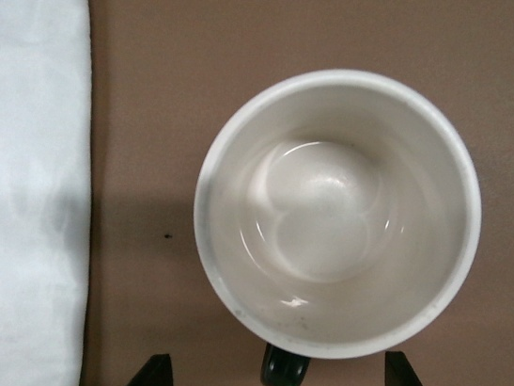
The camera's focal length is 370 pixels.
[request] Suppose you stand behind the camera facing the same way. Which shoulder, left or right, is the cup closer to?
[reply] Right.
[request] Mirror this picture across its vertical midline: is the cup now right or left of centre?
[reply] Left.
